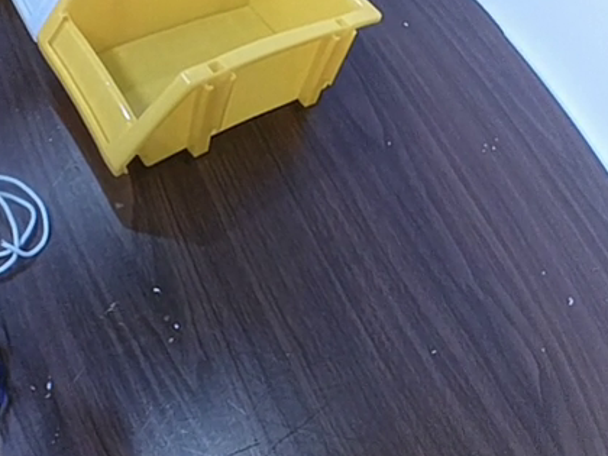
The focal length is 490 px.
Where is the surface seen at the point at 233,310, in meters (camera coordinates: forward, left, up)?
(0.255, 0.037, -0.043)

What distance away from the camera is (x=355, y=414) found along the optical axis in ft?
0.814

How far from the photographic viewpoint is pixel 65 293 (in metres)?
0.231

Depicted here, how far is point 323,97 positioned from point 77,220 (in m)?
0.190

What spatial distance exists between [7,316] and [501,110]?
406 millimetres

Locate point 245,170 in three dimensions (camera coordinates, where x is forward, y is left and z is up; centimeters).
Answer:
(29.8, 3.6, 3.5)

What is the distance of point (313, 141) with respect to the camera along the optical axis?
1.062ft

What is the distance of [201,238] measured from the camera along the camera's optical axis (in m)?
0.269

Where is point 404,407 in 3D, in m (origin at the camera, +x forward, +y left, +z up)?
(0.257, -0.056, -0.099)

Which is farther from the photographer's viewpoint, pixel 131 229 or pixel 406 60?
pixel 406 60

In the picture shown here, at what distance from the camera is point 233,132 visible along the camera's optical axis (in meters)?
0.308

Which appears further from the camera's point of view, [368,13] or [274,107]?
[274,107]

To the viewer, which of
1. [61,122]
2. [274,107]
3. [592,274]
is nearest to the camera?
[61,122]

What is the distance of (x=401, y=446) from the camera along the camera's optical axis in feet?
0.808

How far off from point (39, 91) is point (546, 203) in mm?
387

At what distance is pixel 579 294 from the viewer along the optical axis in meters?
0.338

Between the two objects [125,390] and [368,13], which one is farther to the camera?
[368,13]

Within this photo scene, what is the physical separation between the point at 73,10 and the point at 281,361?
24.0 centimetres

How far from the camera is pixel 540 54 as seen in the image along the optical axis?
1.556 feet

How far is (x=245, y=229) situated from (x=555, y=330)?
227mm

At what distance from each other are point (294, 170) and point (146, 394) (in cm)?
16.2

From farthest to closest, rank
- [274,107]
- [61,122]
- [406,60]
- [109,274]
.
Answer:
[406,60] > [274,107] > [61,122] > [109,274]

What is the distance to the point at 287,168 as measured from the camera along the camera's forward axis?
307 millimetres
